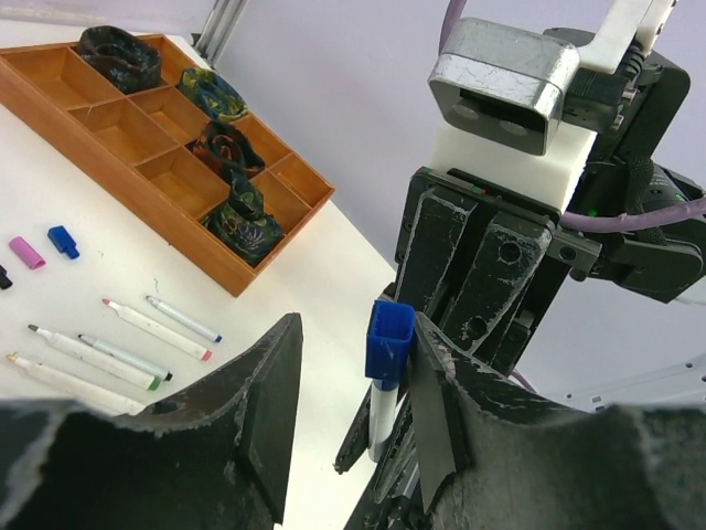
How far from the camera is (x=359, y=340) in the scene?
0.586 metres

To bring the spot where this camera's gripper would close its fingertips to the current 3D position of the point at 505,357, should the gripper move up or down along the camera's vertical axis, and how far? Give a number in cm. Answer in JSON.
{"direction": "down", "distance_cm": 2.4}

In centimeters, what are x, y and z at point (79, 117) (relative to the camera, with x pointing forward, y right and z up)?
(45.7, -30.1, 15.7)

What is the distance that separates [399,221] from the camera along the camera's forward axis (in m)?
0.788

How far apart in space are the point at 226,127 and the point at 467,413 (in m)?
0.563

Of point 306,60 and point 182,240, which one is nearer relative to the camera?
point 182,240

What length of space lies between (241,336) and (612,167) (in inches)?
15.11

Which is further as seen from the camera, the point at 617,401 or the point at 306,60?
the point at 306,60

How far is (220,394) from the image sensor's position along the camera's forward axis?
0.079 metres

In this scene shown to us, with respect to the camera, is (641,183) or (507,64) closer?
(507,64)

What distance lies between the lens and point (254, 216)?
1.619 feet

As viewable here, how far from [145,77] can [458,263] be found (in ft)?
1.666

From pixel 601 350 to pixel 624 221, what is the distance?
0.611 m

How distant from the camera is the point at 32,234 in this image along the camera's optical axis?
0.393m

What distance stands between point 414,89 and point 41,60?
19.50 inches

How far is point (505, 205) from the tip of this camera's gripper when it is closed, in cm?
7.6

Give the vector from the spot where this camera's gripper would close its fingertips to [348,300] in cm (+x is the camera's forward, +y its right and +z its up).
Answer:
(46.9, -1.5, -3.3)

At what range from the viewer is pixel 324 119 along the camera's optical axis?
2.539 ft

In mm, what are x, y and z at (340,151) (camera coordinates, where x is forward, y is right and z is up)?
(785, -36, 205)

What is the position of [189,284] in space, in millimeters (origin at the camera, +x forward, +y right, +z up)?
(469, -186, -22)

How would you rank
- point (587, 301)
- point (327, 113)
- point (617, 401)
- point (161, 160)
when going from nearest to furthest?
point (617, 401)
point (161, 160)
point (587, 301)
point (327, 113)

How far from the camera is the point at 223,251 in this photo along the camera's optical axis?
1.525ft

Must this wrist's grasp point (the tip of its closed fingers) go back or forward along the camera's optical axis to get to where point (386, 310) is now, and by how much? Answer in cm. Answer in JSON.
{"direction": "back", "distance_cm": 2.5}

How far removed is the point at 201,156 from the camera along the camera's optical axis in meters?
0.518

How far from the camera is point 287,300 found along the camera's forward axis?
0.545 metres

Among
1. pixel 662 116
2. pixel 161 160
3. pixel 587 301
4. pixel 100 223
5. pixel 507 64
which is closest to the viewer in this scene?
pixel 507 64

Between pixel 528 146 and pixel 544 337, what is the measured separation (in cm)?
68.0
